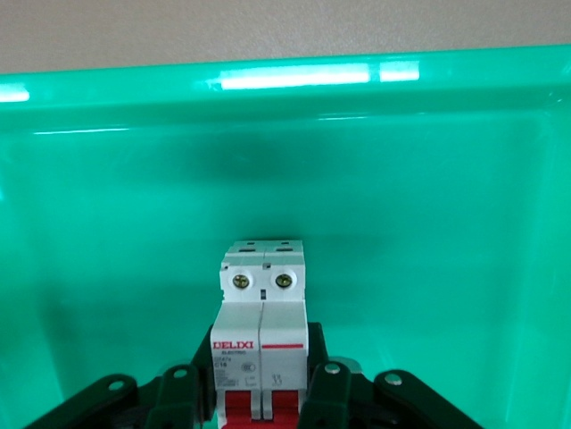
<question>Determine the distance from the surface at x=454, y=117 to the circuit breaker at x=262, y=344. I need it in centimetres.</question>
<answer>13.9cm.</answer>
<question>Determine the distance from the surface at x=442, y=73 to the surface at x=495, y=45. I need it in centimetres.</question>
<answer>3.7cm.</answer>
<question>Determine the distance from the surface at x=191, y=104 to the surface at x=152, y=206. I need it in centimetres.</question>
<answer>5.9cm.</answer>
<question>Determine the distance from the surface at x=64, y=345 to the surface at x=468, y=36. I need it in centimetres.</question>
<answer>28.0cm.</answer>
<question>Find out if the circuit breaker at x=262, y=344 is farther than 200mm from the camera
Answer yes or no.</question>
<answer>No.</answer>
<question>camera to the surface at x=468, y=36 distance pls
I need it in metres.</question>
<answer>0.160m.</answer>
